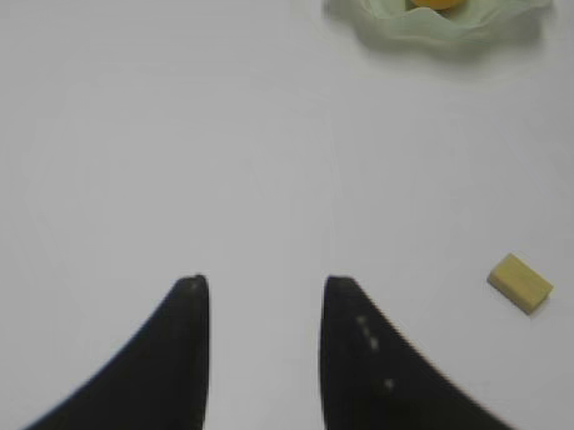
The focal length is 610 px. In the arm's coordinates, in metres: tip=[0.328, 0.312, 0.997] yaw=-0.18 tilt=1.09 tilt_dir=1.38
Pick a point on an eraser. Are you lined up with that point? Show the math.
Eraser: pixel (513, 278)
Spot straight below the gripper: below the picture
Gap right in the picture ≈ 0.165 m
Gap up in the picture ≈ 0.146 m
Picture right, in the arm's axes = (cos(yaw), sin(yaw)) = (cos(-0.18), sin(-0.18)) = (0.984, -0.179)
Picture up, in the arm's axes = (-sin(yaw), cos(yaw)) = (0.179, 0.984)
Move = gap right × picture right + gap up × picture up = 0.165 × (0.984, -0.179) + 0.146 × (0.179, 0.984) = (0.188, 0.114) m
Goal = tip + move = (0.328, 0.312) + (0.188, 0.114) = (0.516, 0.426) m
Distance to move = √(0.188² + 0.114²) = 0.220 m
Lined up (within 0.02 m)? 0.220 ≥ 0.02, so no
